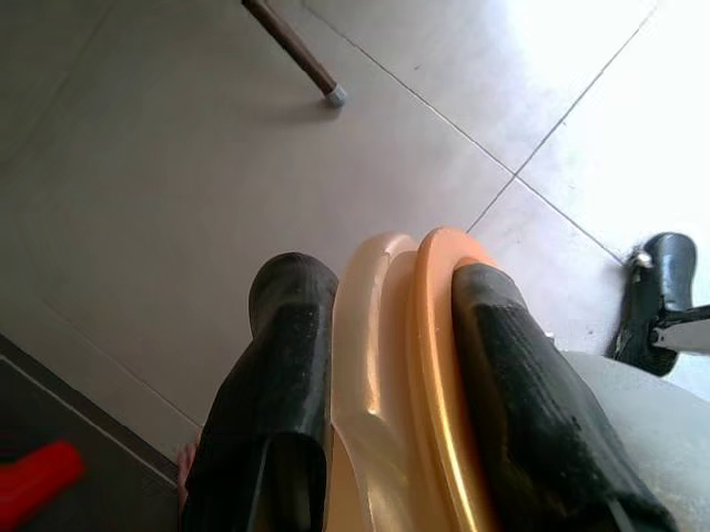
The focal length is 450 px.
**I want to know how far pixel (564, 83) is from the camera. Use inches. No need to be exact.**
roughly 24 inches

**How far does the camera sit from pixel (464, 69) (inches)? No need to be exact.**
roughly 24 inches

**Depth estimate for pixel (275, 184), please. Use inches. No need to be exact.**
roughly 25 inches

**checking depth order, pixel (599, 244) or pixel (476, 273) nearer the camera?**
pixel (476, 273)

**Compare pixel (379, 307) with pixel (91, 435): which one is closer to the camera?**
pixel (379, 307)

